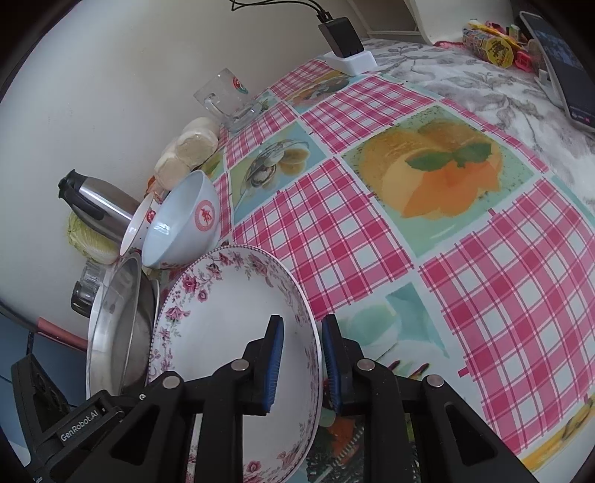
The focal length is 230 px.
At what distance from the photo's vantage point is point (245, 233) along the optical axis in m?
0.208

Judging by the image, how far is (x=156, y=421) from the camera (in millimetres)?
44

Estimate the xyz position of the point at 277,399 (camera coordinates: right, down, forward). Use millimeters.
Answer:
(-14, 81, 117)

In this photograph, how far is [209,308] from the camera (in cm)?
18.2

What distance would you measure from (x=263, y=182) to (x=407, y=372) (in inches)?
8.41

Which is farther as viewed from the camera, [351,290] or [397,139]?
[397,139]

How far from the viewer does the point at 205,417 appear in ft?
0.163

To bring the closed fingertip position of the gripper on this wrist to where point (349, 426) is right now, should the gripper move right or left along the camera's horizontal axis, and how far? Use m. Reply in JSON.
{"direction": "right", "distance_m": 0.024}

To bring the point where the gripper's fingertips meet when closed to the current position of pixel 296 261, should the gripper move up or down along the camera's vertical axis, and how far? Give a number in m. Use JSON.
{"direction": "up", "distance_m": 0.037}

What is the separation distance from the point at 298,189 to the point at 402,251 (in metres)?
0.108

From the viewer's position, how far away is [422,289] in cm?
10.7

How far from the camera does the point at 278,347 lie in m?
0.092

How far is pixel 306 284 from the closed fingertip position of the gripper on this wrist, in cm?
2.9

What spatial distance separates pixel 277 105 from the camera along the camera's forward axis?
0.318 m

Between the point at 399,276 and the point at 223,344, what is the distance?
134mm

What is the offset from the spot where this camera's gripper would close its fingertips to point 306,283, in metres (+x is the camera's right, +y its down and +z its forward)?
(0.002, -0.023, 0.019)

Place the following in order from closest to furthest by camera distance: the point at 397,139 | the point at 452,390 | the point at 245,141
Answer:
1. the point at 452,390
2. the point at 397,139
3. the point at 245,141

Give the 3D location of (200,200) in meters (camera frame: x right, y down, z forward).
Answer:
(-0.086, -0.053, 0.176)

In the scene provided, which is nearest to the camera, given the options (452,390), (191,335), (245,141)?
(452,390)

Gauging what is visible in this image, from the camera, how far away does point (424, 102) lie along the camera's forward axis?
15.7 centimetres

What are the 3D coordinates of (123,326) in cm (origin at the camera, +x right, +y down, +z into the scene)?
(-25.4, 9.1, 24.4)

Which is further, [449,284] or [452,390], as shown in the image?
[449,284]

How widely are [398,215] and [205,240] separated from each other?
16.1cm

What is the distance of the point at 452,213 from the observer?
0.368 ft

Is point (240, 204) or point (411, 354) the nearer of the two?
point (411, 354)

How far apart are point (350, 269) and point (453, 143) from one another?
12.7cm
